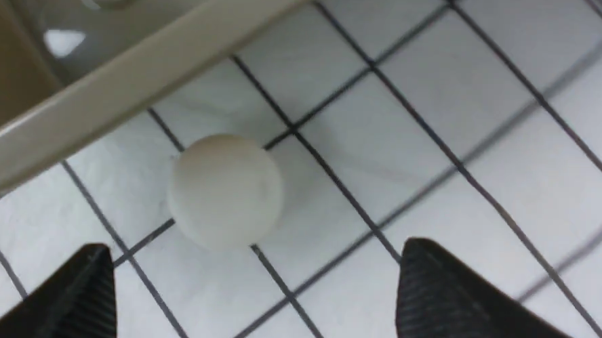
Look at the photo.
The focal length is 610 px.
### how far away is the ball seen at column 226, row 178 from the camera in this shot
I'd estimate 23.4 cm.

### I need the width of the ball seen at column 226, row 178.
Probably around 4.3 cm.

